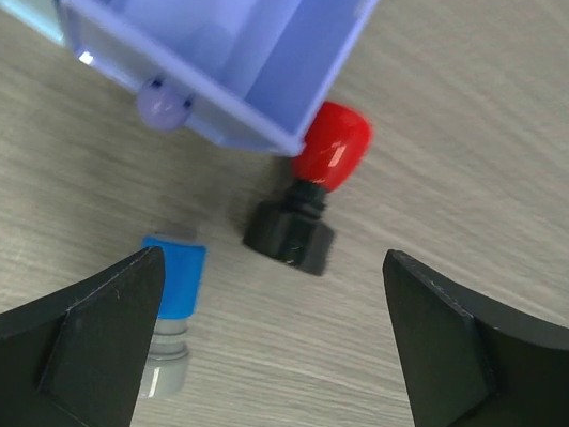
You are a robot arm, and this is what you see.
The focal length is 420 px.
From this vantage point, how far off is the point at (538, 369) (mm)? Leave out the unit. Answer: 62
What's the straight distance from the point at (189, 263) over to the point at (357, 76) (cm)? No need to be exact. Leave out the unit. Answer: 13
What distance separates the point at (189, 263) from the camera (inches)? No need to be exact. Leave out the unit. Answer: 7
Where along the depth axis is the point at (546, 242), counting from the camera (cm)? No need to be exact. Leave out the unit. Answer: 30
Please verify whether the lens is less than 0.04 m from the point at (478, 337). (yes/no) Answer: no
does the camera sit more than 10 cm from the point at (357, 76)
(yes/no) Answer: yes
